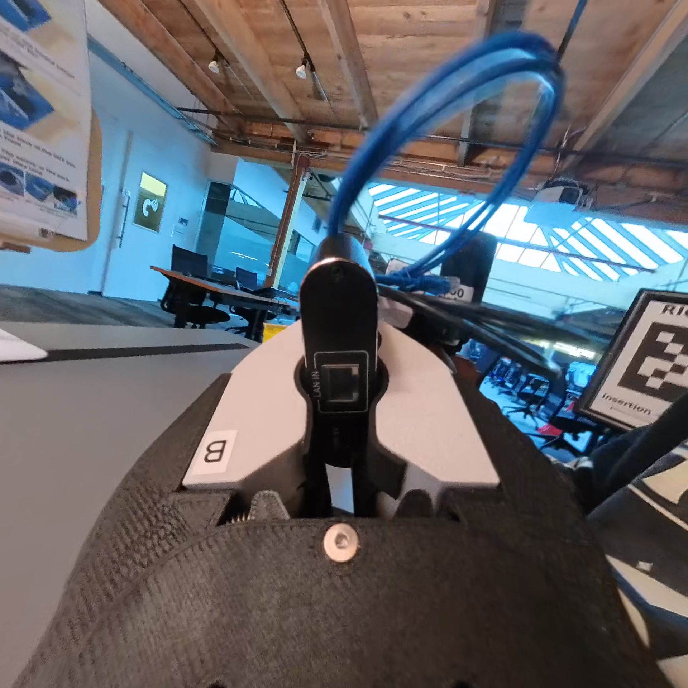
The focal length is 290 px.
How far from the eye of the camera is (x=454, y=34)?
2.546 metres

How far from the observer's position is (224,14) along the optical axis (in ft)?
9.148

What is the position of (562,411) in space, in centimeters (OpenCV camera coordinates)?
(237.2, 73.5, 314.0)

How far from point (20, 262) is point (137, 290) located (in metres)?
1.420

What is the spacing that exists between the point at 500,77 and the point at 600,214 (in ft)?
16.156

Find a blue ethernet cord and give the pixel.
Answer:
(392,134)

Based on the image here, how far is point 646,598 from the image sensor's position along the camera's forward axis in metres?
0.174

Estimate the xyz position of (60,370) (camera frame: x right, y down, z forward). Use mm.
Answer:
(-361, 34, 368)

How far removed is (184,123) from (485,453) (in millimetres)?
6263

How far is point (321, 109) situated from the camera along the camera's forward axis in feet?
13.300

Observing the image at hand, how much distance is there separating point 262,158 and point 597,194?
15.808ft

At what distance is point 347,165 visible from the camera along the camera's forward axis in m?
4.452

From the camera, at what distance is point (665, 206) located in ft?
10.885

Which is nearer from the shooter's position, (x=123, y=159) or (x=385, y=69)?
(x=385, y=69)

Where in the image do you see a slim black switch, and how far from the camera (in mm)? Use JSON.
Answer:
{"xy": [339, 335], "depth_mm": 84}

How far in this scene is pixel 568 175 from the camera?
11.571 ft

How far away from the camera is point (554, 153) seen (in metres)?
3.579

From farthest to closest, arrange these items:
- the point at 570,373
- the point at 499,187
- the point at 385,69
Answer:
the point at 570,373 → the point at 385,69 → the point at 499,187

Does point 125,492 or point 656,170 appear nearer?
point 125,492
